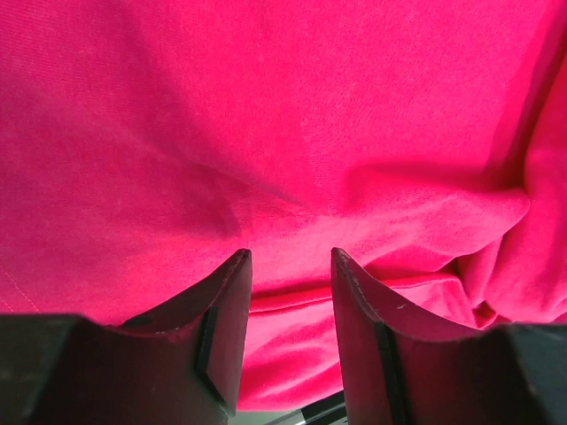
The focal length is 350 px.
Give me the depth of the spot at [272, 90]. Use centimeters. 11.3 centimeters
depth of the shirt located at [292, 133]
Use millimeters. 124 millimeters
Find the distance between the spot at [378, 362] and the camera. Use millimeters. 66 millimeters
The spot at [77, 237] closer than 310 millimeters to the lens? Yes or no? yes
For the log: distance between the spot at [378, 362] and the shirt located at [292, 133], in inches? 3.3 inches
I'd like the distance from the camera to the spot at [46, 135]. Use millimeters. 101 millimeters
